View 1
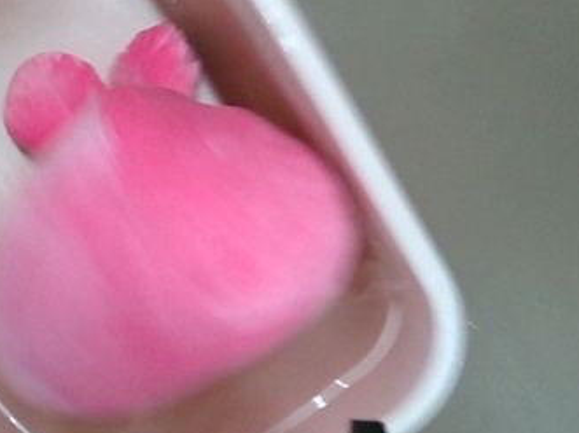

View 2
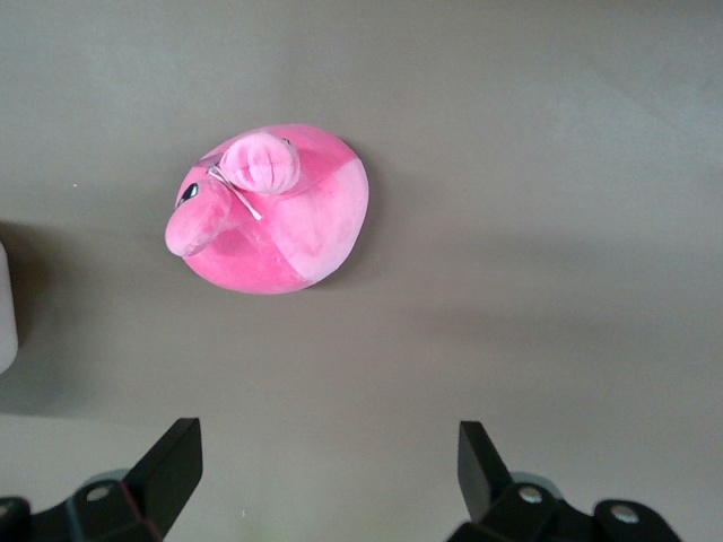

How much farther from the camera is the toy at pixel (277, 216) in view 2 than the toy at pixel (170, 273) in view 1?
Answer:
6.6 cm
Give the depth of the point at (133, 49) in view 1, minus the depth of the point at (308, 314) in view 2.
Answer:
-13.5 cm
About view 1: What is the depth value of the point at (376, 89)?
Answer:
44.0 cm
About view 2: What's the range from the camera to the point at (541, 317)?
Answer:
51.3 cm
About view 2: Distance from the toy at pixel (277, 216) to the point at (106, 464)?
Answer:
48.1 cm
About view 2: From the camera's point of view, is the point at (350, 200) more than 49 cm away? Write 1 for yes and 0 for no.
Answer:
0
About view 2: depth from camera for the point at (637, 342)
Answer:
51.9 cm
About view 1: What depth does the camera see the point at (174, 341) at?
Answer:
28.7 cm
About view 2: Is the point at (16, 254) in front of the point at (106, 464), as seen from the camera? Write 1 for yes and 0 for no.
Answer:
1
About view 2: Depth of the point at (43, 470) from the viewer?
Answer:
59.2 cm
